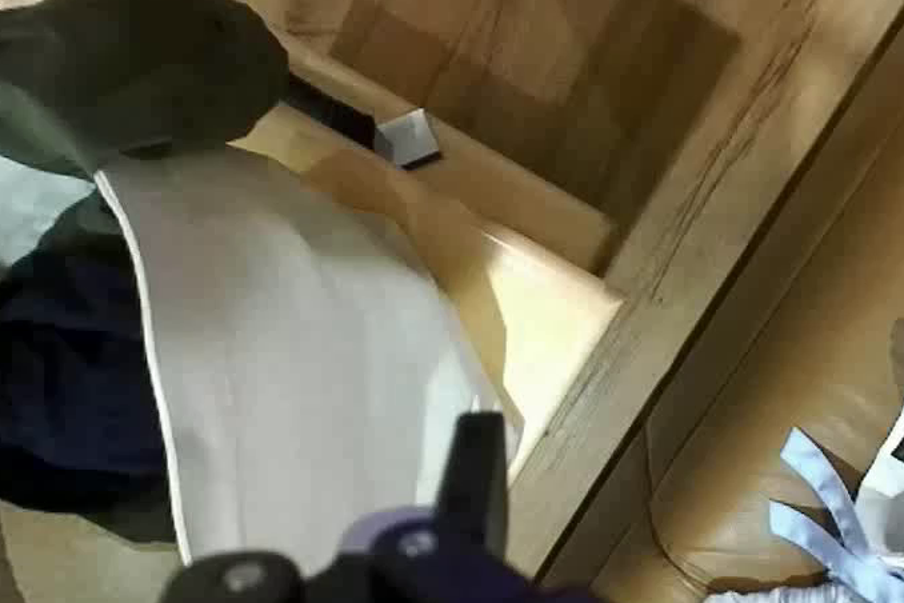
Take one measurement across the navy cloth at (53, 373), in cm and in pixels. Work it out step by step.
Real size ≈ 18.6 cm
Opposite edges: (11, 269), (108, 507)
Size in the image = √((108 - 11)² + (507 - 269)²) = 257 px
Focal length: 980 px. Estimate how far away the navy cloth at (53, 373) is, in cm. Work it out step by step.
Distance = focal length × real size / size in the image = 980 × 18.6 / 257 = 70.9 cm
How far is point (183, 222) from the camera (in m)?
0.53
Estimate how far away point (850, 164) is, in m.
1.04
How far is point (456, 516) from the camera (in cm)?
12.4
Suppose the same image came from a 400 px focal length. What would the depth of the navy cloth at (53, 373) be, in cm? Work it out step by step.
Distance = focal length × real size / size in the image = 400 × 18.6 / 257 = 28.9 cm
